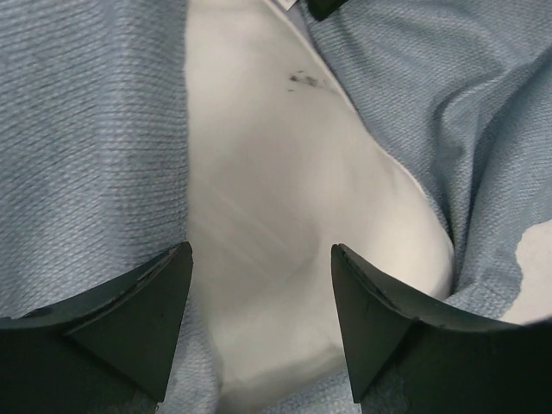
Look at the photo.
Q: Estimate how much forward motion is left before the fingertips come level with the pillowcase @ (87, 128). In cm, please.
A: Roughly 4.1 centimeters.
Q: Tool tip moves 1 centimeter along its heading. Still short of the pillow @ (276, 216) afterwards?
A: yes
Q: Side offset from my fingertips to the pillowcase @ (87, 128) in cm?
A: Something like 7.9 centimeters left.
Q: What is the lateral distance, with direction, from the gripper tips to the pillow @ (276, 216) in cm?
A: Best guess: 0.6 centimeters right.
